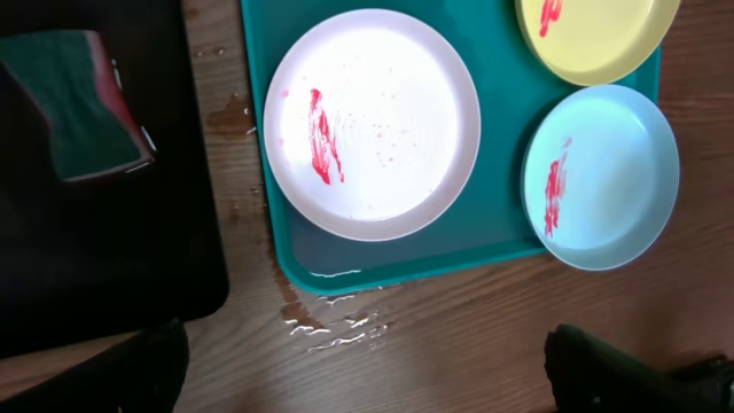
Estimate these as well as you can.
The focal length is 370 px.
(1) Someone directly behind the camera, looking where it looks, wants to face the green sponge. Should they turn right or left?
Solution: left
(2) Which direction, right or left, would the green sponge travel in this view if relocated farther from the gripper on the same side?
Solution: left
